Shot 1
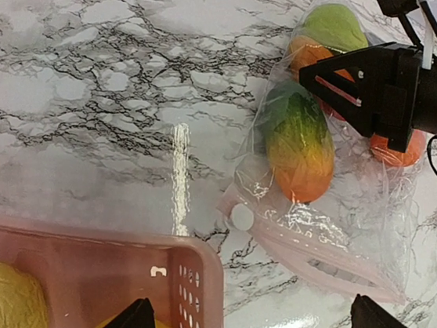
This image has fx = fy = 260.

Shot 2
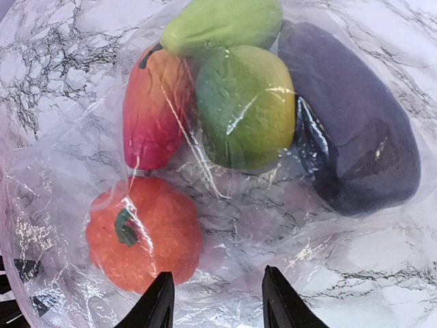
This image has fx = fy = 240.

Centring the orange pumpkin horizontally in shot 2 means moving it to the right.
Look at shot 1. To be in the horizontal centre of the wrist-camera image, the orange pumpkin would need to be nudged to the left.
